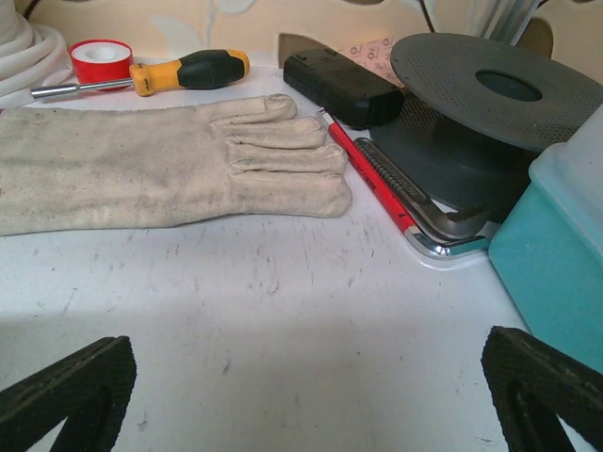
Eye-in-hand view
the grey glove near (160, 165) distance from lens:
23 centimetres.
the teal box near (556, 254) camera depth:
19 centimetres.
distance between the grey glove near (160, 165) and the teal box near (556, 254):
23 centimetres.
